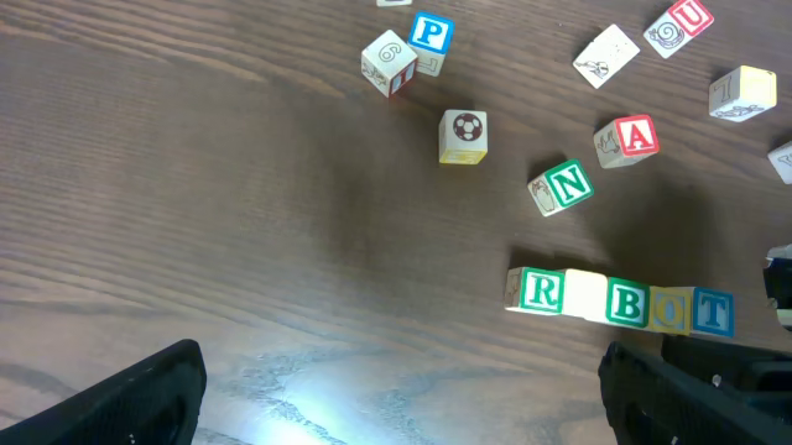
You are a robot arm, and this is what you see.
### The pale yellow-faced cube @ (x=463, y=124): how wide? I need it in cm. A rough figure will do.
3

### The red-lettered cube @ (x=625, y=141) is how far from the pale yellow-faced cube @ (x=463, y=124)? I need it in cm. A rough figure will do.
12

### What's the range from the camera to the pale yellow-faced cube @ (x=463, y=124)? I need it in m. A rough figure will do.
0.28

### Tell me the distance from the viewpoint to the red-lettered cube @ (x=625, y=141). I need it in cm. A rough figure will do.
29

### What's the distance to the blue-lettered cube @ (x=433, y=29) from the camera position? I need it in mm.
296

